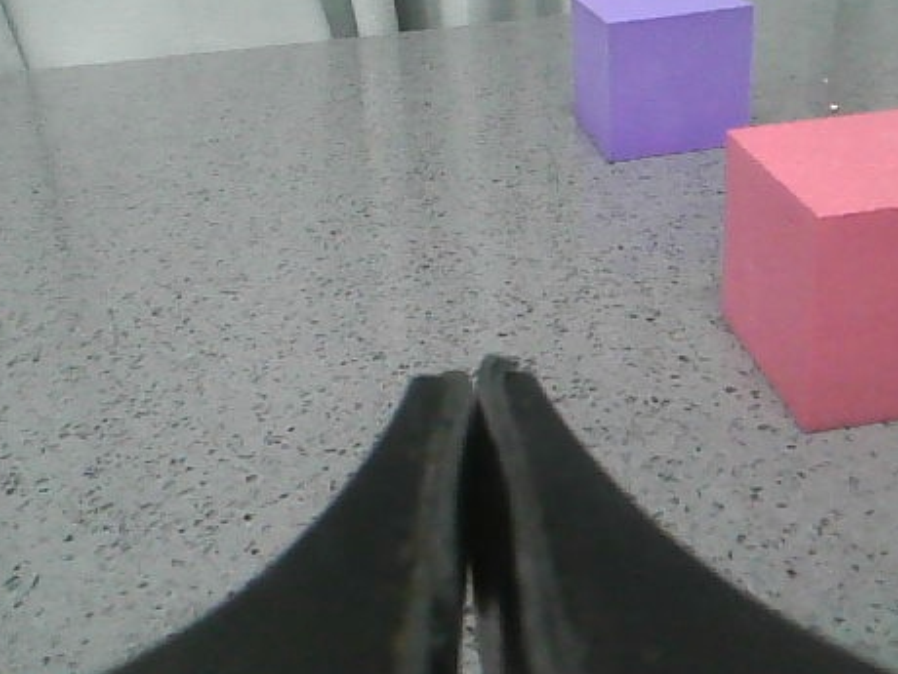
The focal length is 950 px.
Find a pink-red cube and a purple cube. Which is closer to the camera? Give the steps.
Pink-red cube: pixel (891, 260), depth ≈ 21.7 cm
Purple cube: pixel (662, 67), depth ≈ 38.7 cm
Depths: 21.7 < 38.7
Closer: pink-red cube
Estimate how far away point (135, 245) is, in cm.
36.8
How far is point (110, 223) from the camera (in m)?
0.39
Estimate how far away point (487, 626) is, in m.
0.10
